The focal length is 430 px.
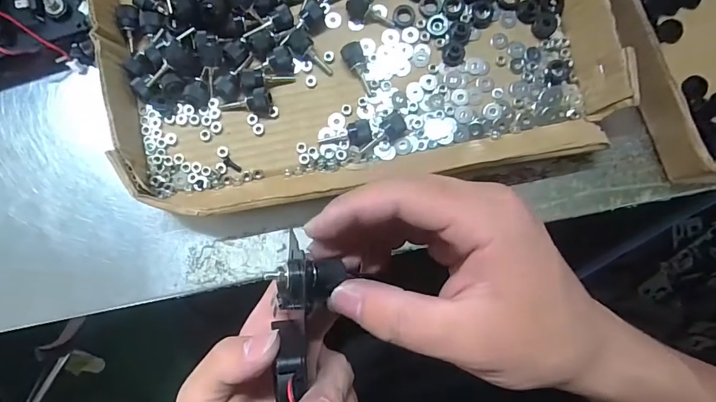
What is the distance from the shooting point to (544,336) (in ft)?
0.58

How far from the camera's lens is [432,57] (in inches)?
11.69

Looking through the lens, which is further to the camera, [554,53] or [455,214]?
[554,53]

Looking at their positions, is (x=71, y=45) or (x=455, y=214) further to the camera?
(x=71, y=45)

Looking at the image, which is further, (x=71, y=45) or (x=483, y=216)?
(x=71, y=45)

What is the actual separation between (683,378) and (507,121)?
0.562 feet

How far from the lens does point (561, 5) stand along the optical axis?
30.1cm

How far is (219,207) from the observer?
0.26 metres

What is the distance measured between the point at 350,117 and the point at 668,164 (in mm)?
216

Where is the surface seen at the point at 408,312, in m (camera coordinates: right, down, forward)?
(0.020, 0.045, 0.172)

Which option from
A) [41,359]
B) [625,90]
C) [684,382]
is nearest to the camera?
[684,382]

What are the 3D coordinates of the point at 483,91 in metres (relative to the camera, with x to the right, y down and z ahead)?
(0.085, -0.075, 0.297)

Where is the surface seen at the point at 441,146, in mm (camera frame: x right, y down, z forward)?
(56, -37, 291)

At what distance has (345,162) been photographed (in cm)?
28.5

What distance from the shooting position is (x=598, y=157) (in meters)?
0.30

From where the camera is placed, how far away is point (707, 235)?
847 mm

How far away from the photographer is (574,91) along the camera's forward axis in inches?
11.83

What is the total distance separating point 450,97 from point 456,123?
0.02m

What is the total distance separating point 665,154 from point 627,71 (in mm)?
68

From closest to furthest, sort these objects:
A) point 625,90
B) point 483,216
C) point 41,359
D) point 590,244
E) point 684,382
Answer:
1. point 483,216
2. point 684,382
3. point 625,90
4. point 590,244
5. point 41,359

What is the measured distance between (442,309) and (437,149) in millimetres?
143

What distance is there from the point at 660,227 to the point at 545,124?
0.65 metres

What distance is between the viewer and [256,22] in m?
0.29
